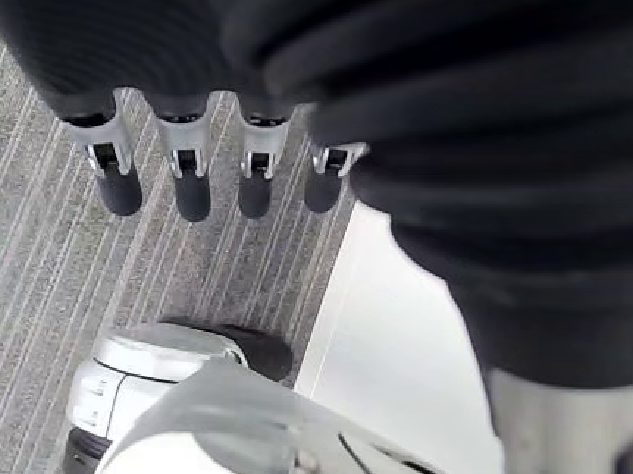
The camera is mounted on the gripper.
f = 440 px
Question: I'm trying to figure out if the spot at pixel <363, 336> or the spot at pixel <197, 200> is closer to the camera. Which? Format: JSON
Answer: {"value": "spot at pixel <197, 200>"}

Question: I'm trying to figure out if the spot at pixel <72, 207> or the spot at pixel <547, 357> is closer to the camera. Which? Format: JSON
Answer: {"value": "spot at pixel <547, 357>"}

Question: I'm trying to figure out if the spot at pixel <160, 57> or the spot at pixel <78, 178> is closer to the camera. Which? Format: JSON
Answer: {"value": "spot at pixel <160, 57>"}

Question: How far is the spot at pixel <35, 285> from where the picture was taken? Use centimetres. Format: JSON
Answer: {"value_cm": 54.2}

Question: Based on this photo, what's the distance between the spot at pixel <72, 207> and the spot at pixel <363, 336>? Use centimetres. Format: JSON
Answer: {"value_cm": 40.3}

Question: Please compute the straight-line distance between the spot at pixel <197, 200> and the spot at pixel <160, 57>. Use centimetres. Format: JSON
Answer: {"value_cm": 15.6}

